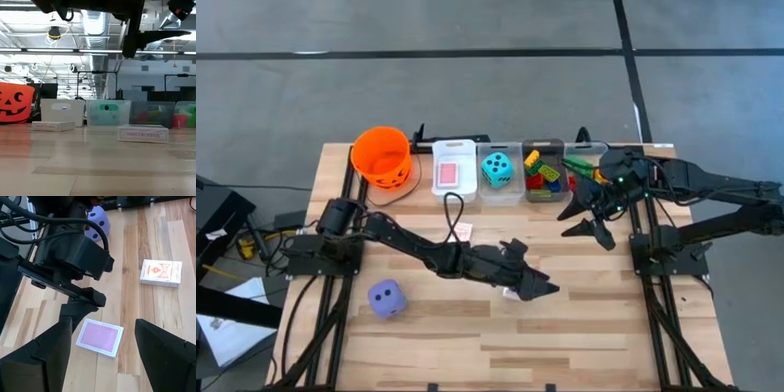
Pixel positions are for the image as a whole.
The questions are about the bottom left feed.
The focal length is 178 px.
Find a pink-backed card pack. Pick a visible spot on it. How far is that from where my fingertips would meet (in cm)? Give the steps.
Where the fingertips would meet: pixel (104, 324), depth ≈ 10.9 cm
Pink-backed card pack: pixel (99, 336), depth ≈ 39.1 cm
Ahead = object depth − fingertip depth = 39.1 − 10.9 = 28.2 cm
Right of the fingertips ≈ 1.8 cm
Down from the fingertips ≈ 7.3 cm
Straight-line distance = √(ahead² + right² + down²) = √(28.2² + 1.8² + 7.3²) = 29.2 cm
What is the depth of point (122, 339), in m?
0.39
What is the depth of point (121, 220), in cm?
60.3
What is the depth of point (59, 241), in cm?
21.9
